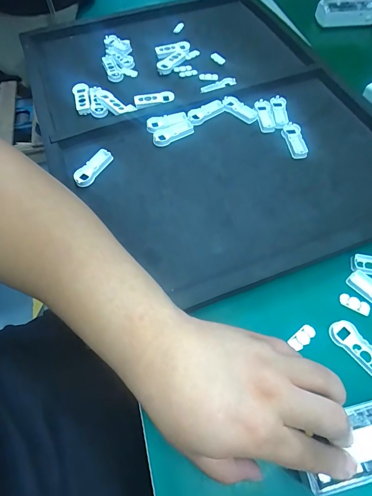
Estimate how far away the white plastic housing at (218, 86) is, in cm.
44.0
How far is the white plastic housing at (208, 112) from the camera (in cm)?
41.8
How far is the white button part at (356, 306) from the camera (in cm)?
29.7
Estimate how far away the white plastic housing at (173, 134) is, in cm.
40.0
